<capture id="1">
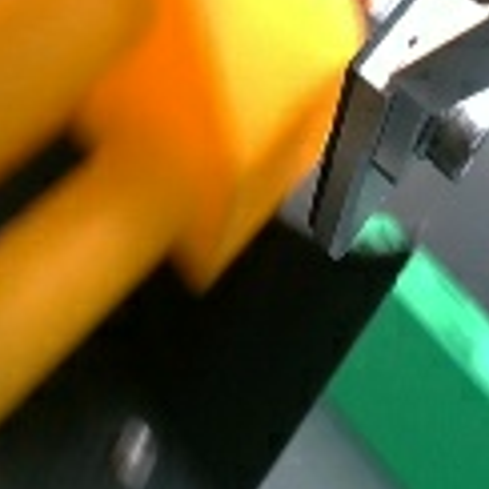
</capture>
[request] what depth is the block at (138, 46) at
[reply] 10.7 centimetres
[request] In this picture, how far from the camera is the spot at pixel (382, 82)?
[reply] 10.9 centimetres
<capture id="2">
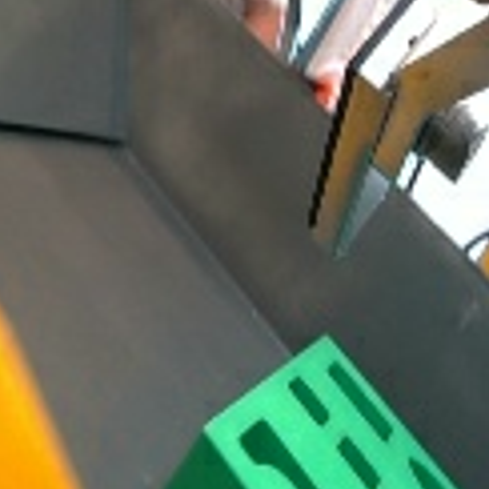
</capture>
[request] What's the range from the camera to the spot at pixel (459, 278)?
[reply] 55.7 centimetres
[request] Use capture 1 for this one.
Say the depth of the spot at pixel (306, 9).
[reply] 12.0 centimetres
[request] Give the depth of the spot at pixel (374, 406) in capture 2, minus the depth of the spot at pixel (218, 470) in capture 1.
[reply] 32.7 centimetres
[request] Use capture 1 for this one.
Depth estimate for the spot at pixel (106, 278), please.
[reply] 10.7 centimetres
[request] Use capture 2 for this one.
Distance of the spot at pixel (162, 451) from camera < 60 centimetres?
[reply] yes
